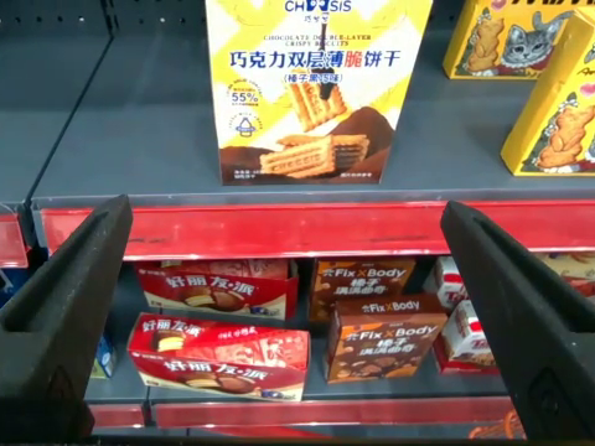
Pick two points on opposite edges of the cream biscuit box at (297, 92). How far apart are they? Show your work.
True span ≈ 11.4 cm
Edges: (212, 92), (405, 92)
Span in the image = 405 − 212 = 193 px
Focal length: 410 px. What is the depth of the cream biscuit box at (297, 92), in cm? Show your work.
Depth = focal length × true span / span in the image = 410 × 11.4 / 193 = 24.2 cm
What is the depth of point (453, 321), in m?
0.516
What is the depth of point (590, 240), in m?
0.306
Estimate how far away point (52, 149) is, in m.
0.323
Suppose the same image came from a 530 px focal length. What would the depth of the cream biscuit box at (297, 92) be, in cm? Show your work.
Depth = focal length × true span / span in the image = 530 × 11.4 / 193 = 31.3 cm
